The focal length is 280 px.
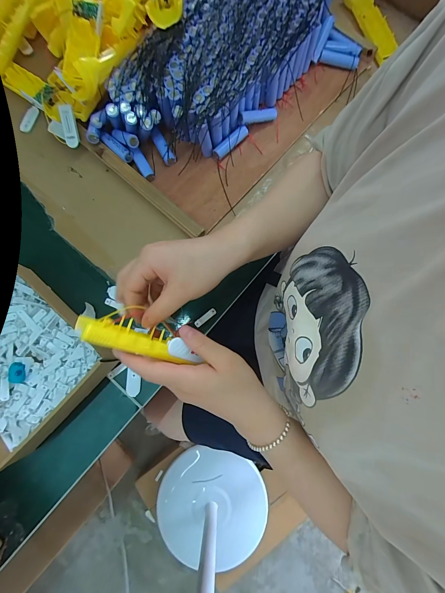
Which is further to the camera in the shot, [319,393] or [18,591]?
[18,591]

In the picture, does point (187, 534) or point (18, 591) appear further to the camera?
point (187, 534)

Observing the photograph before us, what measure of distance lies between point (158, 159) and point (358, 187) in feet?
1.128

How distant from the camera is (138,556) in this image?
95.9cm

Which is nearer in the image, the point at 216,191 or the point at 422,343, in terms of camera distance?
the point at 422,343

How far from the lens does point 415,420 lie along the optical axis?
16.9 cm

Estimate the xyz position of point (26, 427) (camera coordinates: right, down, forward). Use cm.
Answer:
(-25.5, 17.1, 36.1)

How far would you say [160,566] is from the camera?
965mm

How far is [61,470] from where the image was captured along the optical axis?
0.385m

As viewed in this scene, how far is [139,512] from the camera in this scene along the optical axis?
98.4cm

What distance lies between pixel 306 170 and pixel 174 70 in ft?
0.849

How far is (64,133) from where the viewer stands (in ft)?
1.403

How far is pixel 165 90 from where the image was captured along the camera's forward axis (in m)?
0.405

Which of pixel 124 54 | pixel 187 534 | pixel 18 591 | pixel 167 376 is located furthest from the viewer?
pixel 187 534

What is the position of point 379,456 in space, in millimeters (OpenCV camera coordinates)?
(112, 114, 198)

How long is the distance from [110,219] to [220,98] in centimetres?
24.7

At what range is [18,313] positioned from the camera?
381mm

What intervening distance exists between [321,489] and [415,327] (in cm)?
22.3

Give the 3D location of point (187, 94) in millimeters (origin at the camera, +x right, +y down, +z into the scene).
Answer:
(-50, -291, 399)

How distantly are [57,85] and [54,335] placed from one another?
0.403 meters

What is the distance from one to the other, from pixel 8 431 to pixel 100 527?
93.7 centimetres

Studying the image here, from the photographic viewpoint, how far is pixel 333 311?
23.9cm

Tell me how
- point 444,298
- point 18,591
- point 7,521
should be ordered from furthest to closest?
point 18,591, point 7,521, point 444,298
